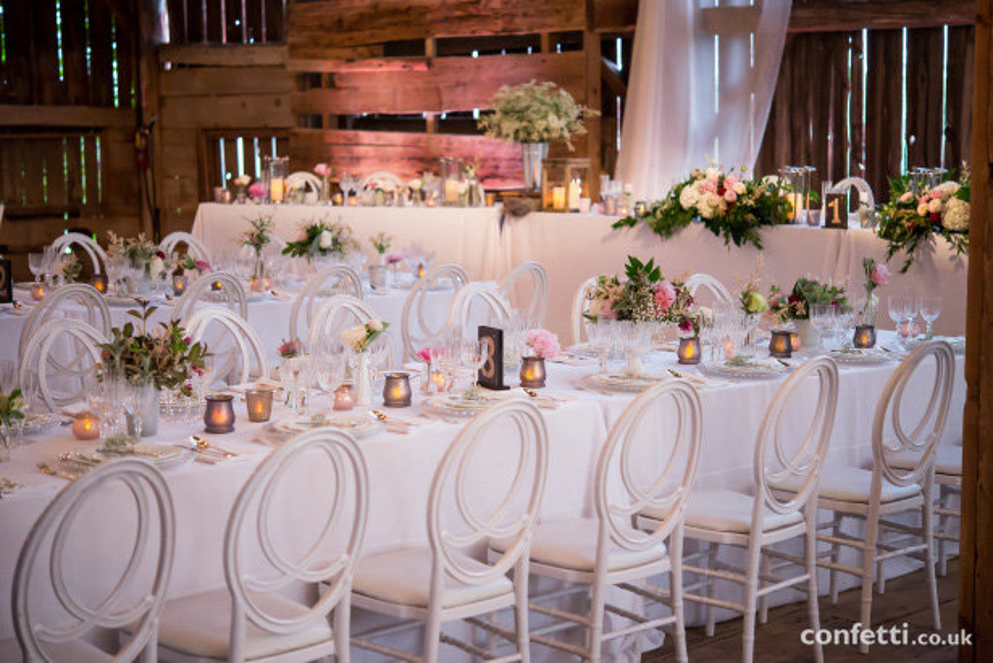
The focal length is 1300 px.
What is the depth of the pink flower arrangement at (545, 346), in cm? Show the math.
Edge pixels: (525, 344), (560, 344)
Actual size ~ 12.3 cm
Size in pixels = 560 - 525 = 35 px
Distance from the camera = focal length * actual size / size in pixels = 1300 * 12.3 / 35 = 456.9 cm
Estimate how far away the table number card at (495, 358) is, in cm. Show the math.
Edge pixels: (492, 326), (492, 390)
Actual size ~ 21.2 cm
Size in pixels = 390 - 326 = 64 px
Distance from the camera = focal length * actual size / size in pixels = 1300 * 21.2 / 64 = 430.6 cm
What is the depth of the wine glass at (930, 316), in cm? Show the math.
Edge pixels: (930, 297), (930, 338)
Actual size ~ 16.9 cm
Size in pixels = 338 - 297 = 41 px
Distance from the camera = focal length * actual size / size in pixels = 1300 * 16.9 / 41 = 535.9 cm
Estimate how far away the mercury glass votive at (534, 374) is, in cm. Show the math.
Edge pixels: (533, 355), (533, 389)
Actual size ~ 11.4 cm
Size in pixels = 389 - 355 = 34 px
Distance from the camera = focal length * actual size / size in pixels = 1300 * 11.4 / 34 = 435.9 cm
